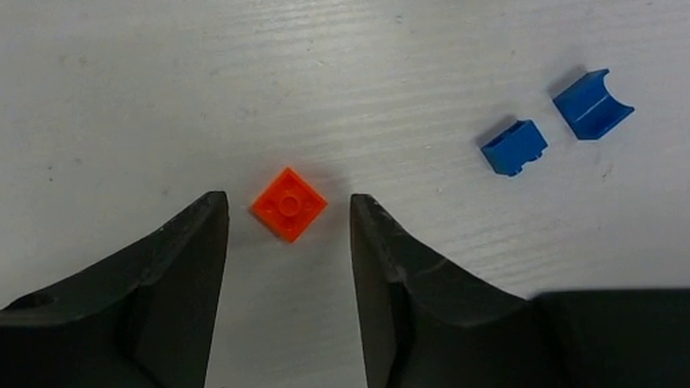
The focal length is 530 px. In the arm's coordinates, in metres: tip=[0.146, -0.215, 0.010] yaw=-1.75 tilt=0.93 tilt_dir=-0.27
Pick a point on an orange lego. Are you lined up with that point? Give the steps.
Orange lego: pixel (291, 204)
Where the gripper would land if lowered vertically: (294, 204)
Gap right in the picture ~ -0.001 m
Gap up in the picture ~ 0.000 m
Picture right, in the arm's axes = (cos(yaw), sin(yaw)) = (cos(-1.75), sin(-1.75)) = (-0.178, -0.984)
Picture up, in the arm's axes = (-sin(yaw), cos(yaw)) = (0.984, -0.178)
Move = gap right * picture right + gap up * picture up = -0.001 * (-0.178, -0.984) + 0.000 * (0.984, -0.178) = (0.000, 0.001) m
Goal = tip + move = (0.146, -0.215) + (0.000, 0.001) = (0.146, -0.214) m
Distance to move = sqrt(0.000**2 + 0.001**2) = 0.001 m
Lined up (within 0.02 m)? 0.001 < 0.02, so yes
